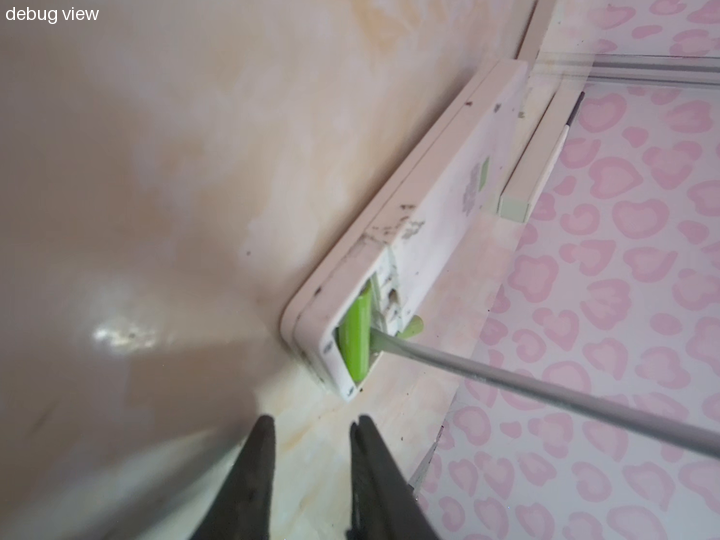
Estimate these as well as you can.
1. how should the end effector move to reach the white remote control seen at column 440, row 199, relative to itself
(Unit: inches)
It needs 1.7 inches to the right, 2.1 inches up and 1.7 inches forward.
